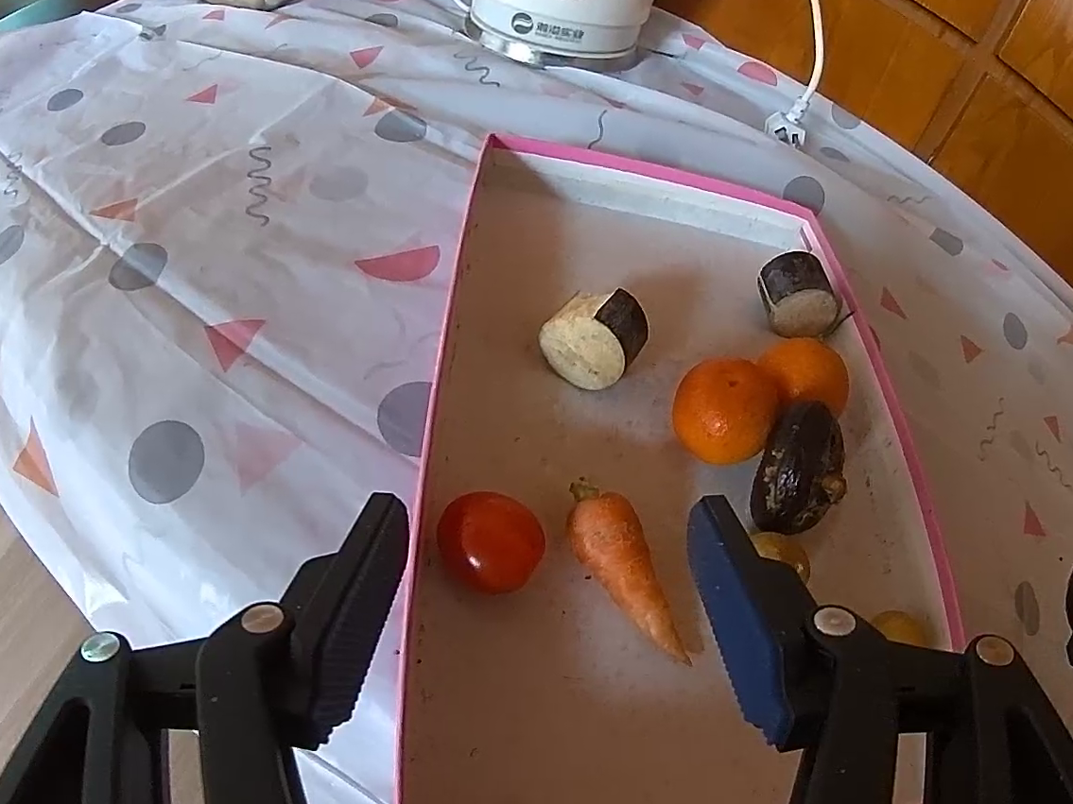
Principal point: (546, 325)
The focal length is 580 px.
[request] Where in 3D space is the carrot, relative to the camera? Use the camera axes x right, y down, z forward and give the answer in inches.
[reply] (0.9, 2.5, 6.3)
